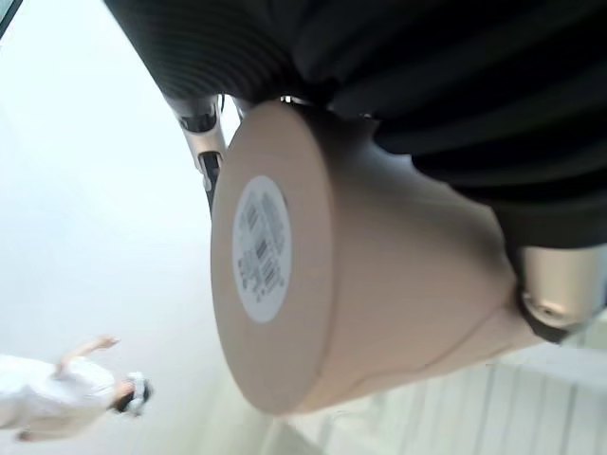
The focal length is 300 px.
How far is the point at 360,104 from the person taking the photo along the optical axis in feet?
0.20

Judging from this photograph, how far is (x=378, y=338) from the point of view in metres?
0.08

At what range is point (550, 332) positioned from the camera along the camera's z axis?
0.10m

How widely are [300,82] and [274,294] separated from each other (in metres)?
0.06

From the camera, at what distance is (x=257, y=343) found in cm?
9.8

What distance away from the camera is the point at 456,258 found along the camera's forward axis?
8.6cm

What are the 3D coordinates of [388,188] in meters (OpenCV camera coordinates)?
(0.020, -0.014, 0.077)

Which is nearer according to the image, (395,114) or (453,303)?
(395,114)

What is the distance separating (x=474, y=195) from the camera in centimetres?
7.1

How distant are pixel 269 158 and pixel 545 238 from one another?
7.5 cm

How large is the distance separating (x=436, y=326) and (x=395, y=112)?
6.0cm

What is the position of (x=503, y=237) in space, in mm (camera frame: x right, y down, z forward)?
(56, -2, 87)

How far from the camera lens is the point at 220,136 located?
14.9 centimetres

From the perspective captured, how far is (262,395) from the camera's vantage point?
9.2 cm

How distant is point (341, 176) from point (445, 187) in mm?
33

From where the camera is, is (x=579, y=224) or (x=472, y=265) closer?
(x=579, y=224)
